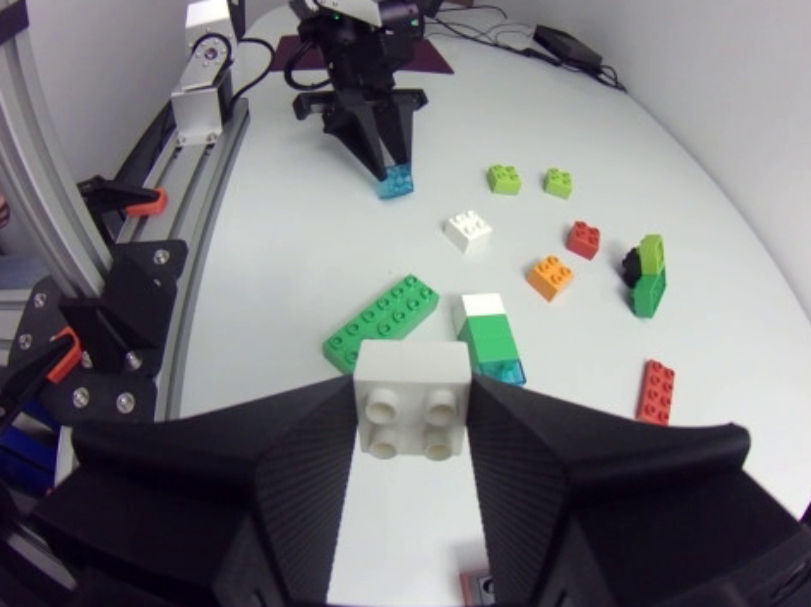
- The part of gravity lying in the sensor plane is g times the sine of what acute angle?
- approx. 36 degrees
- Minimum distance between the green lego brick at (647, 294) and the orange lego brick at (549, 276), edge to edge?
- approx. 3in
